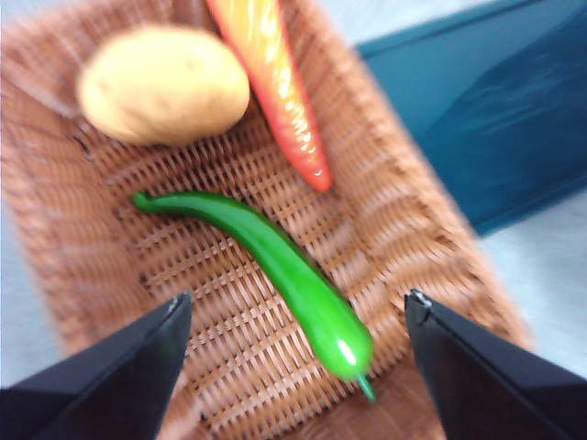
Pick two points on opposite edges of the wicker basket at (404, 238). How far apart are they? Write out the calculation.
Actual size ≈ 22.9 cm
Opposite edges: (15, 220), (462, 220)
Apparent size = 462 - 15 = 447 px
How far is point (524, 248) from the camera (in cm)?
29.5
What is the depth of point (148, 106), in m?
0.23
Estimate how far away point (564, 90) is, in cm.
33.3
